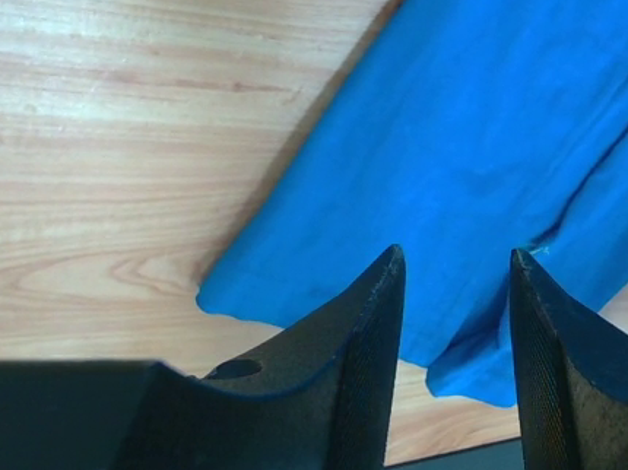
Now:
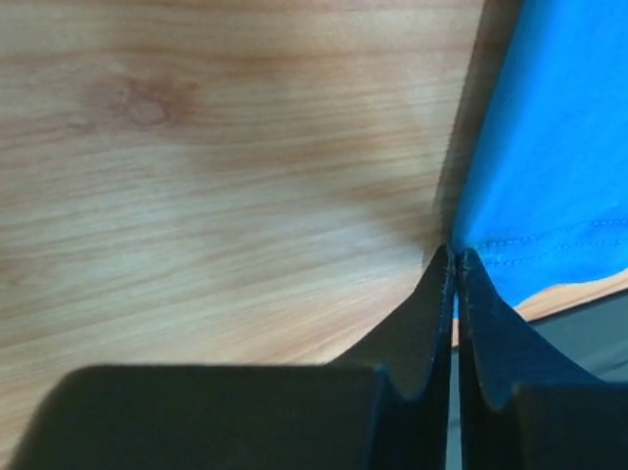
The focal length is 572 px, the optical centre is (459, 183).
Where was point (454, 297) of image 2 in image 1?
on the gripper
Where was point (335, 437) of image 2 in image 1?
on the gripper
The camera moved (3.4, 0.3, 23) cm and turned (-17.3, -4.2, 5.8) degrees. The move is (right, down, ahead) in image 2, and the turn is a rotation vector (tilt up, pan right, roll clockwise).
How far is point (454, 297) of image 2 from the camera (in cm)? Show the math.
In image 1: it moves with the camera, so can't triangulate
Depth by eye ≈ 11.5 cm
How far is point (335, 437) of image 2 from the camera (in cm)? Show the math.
In image 1: it moves with the camera, so can't triangulate
Depth by eye ≈ 3.1 cm
